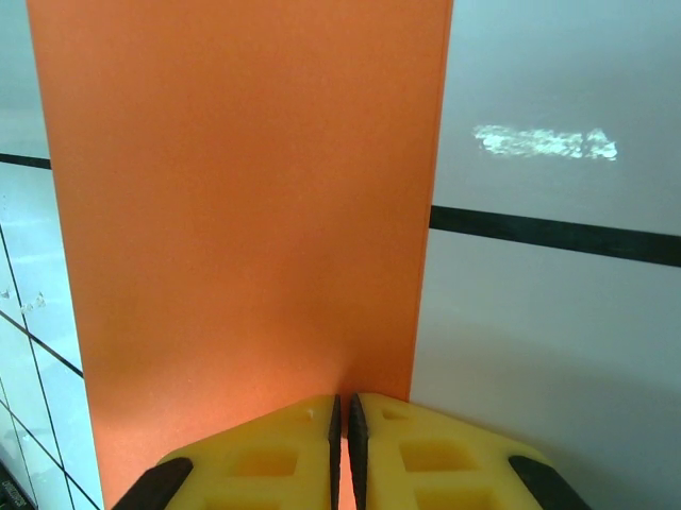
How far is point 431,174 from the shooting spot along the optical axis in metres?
0.069

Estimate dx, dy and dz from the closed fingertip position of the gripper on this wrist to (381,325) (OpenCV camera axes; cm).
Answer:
(0.6, -2.1, -1.1)

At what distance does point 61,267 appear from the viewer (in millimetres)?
181

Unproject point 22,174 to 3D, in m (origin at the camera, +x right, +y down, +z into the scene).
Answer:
(-0.138, -0.037, 0.180)

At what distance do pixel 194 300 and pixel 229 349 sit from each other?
0.69 inches

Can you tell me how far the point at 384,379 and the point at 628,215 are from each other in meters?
0.052

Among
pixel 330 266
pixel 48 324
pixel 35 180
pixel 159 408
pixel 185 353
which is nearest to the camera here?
pixel 330 266

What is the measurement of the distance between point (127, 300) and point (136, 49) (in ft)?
0.266

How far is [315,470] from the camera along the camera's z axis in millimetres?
60

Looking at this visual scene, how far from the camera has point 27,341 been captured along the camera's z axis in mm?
245

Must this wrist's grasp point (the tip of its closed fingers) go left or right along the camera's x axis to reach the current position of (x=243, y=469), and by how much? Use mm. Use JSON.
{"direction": "left", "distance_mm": 18}

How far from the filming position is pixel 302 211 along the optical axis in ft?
0.281

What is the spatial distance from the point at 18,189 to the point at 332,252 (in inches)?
7.08

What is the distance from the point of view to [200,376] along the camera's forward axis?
0.126 m

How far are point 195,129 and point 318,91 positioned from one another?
0.037 metres

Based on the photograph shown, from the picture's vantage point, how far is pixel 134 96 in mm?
109

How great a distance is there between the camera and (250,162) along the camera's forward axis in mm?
90

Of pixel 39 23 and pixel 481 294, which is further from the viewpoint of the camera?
pixel 39 23

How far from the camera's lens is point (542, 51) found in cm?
5.5

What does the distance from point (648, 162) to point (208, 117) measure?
0.272 feet

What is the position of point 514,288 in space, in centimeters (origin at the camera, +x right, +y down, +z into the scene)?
(2.7, 0.5, 6.6)

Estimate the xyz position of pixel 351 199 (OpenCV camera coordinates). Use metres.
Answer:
(0.002, -0.011, 0.078)

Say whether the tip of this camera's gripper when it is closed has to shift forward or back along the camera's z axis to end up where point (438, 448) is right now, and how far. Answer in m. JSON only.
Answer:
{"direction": "back", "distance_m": 0.023}

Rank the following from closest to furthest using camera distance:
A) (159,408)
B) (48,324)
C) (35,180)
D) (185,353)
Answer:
(185,353) → (159,408) → (35,180) → (48,324)

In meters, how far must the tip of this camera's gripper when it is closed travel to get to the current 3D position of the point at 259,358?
0.028

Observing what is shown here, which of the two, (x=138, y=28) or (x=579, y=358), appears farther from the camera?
(x=138, y=28)

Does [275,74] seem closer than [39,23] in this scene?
Yes
